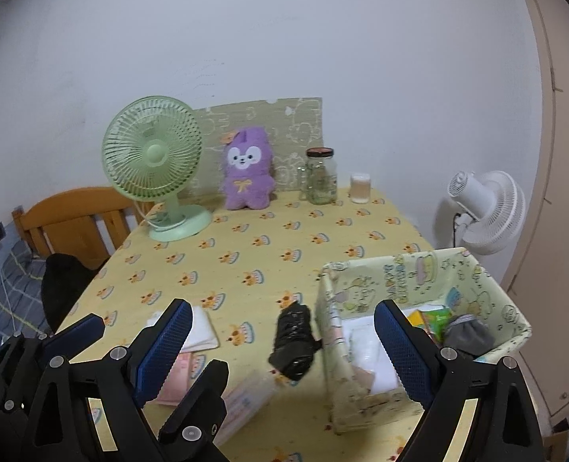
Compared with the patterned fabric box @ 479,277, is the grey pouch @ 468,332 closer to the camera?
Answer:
yes
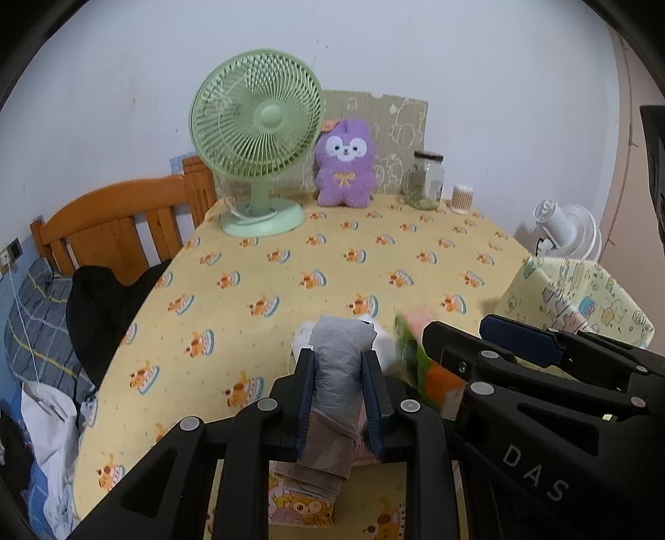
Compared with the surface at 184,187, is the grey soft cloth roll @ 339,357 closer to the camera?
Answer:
yes
